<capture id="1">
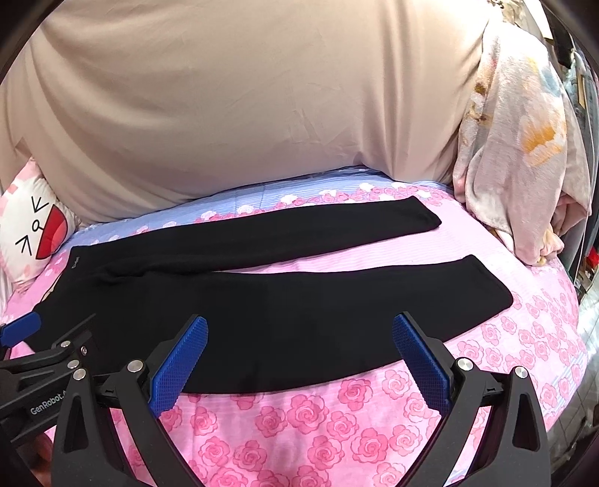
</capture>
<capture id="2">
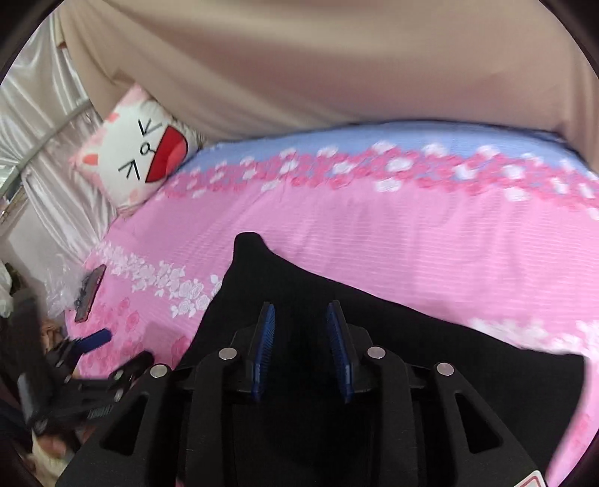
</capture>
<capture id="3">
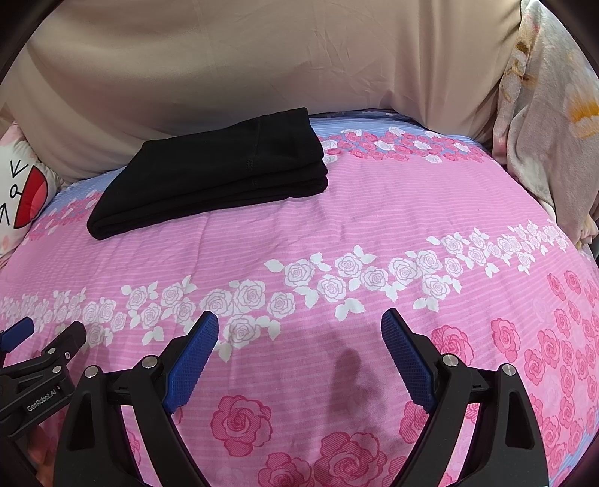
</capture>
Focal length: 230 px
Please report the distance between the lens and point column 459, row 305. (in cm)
14.4 cm
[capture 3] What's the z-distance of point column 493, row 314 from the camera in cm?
13.4 cm
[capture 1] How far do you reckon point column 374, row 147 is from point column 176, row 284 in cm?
48.9 cm
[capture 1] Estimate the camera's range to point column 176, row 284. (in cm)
31.0 cm
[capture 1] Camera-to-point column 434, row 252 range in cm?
34.0 cm
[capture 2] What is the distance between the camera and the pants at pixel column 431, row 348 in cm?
13.2 cm
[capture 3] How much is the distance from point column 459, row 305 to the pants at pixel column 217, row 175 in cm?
22.2 cm
